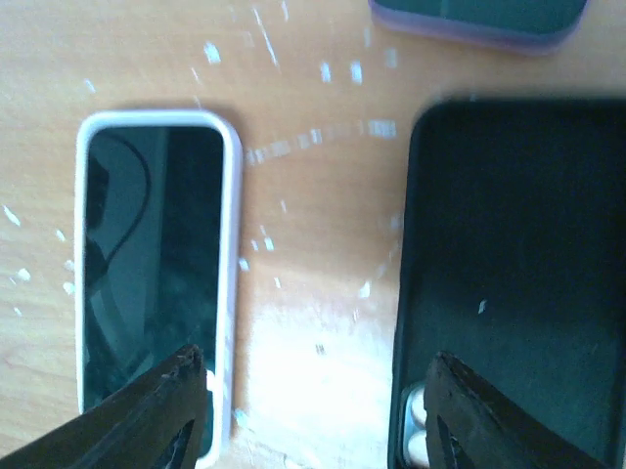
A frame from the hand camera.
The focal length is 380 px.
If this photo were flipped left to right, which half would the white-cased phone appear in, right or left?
right
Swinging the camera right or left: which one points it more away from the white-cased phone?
right
